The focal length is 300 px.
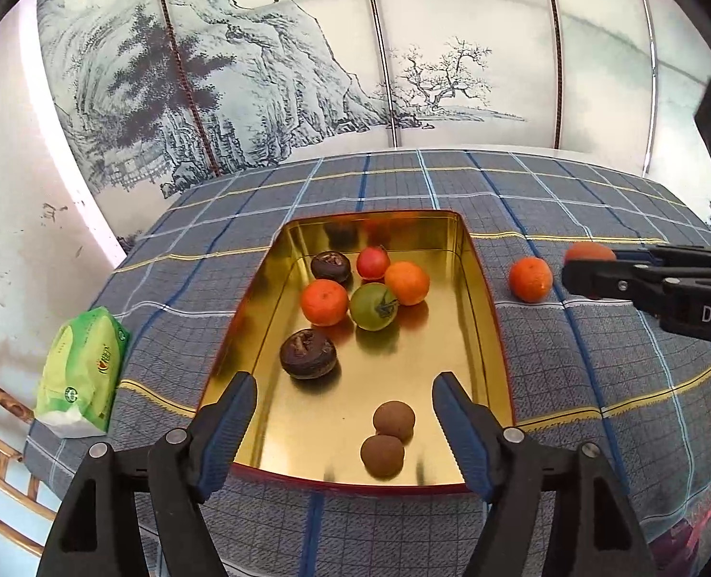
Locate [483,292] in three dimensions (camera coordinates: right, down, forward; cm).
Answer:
(9.1, 0.2, 19.6)

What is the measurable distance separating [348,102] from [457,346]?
26.41 inches

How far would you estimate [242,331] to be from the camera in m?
0.206

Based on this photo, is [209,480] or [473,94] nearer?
[209,480]

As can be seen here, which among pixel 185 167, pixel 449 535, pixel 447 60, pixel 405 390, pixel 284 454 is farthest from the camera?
pixel 185 167

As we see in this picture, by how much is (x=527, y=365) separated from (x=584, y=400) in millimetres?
55

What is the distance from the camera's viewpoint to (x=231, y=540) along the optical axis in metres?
0.121

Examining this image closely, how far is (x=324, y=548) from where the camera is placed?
11.9cm

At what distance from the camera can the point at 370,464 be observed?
145 mm

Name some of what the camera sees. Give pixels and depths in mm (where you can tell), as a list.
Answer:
- green tissue pack (83, 369)
- tin (485, 319): 192 mm
- painted wall screen (347, 70): 578 mm
- green tomato (373, 307): 216 mm

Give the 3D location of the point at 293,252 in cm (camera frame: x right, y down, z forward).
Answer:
(-6.5, -3.8, 30.5)

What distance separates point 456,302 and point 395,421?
126mm

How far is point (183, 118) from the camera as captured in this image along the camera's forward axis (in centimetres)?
58.9

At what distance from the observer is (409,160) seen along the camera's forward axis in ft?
1.729

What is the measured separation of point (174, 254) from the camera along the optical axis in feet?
1.277

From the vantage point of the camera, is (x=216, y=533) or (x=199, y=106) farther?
(x=199, y=106)

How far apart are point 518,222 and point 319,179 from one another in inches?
13.51

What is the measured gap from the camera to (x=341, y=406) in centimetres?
19.1
